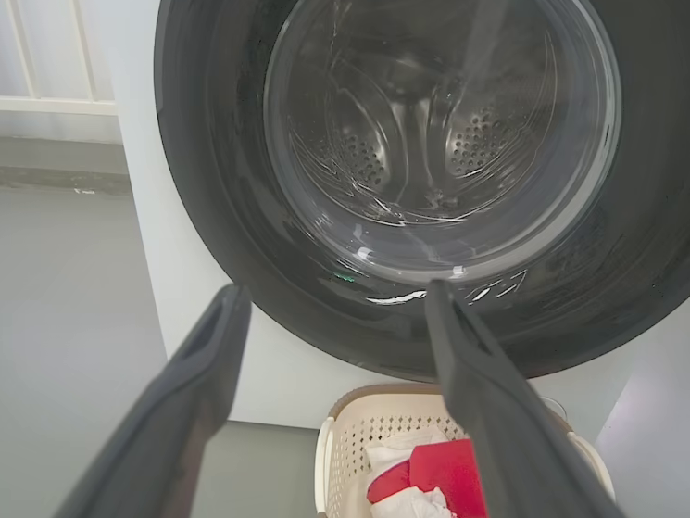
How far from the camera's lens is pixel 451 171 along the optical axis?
0.47 meters

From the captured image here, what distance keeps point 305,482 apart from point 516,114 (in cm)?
51.1

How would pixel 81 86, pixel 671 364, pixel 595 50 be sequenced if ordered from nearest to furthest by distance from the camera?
pixel 595 50
pixel 671 364
pixel 81 86

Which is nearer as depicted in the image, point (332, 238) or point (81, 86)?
point (332, 238)

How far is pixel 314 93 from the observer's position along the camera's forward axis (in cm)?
42.8

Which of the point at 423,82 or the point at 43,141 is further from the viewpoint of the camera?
the point at 43,141

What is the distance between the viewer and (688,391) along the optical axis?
78.9 cm

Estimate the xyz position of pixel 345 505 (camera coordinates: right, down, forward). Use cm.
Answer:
(0.0, 28.5, 54.8)

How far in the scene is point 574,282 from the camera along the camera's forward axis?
44.3cm

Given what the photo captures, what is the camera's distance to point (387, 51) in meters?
0.41

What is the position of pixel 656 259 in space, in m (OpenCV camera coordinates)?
(0.273, 0.001, 0.400)

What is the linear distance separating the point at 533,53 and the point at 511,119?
64 mm

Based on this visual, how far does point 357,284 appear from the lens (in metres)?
0.49

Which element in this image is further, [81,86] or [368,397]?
[81,86]

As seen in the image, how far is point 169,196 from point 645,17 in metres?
0.45

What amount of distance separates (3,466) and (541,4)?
830 mm

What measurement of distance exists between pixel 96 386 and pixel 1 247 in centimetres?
59.6

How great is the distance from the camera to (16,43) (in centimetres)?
113.4

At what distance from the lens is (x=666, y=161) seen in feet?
1.22

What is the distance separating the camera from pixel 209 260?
512 mm

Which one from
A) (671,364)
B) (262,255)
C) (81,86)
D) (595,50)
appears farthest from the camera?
(81,86)

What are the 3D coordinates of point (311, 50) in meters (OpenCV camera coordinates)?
(-0.030, -0.190, 0.399)

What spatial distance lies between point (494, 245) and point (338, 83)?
0.23m
